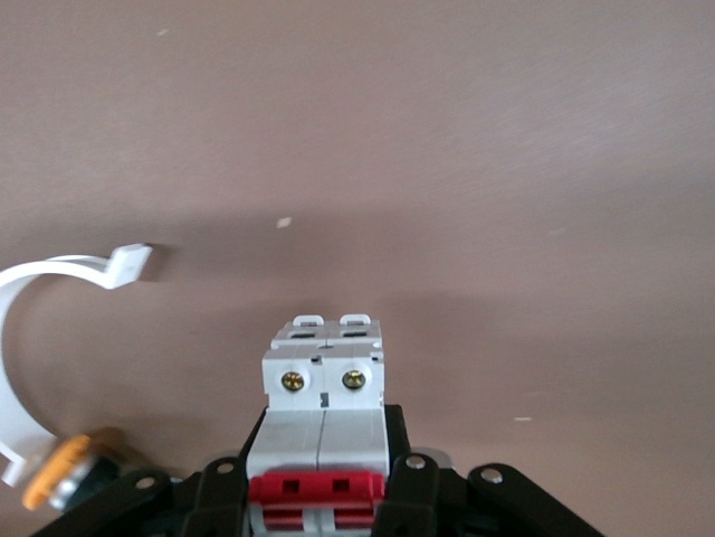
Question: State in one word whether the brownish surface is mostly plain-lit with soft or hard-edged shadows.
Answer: Soft

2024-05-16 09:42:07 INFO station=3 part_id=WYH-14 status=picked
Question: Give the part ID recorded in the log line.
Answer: WYH-14

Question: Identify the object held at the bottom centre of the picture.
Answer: It is a white two-pole circuit breaker with a red switch.

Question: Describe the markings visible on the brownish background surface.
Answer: The mostly plain surface has a few small, pale flecks scattered on it.

Question: Estimate how far from the lens the breaker at [322, 412] is.
Answer: 12.7 cm.

Question: Could you estimate how far the spot at pixel [602, 116] is from the camera?
Answer: Approximately 19.3 cm.

Question: Is the camera more than 50 cm away from the spot at pixel [141, 267]? True or false?
Answer: false

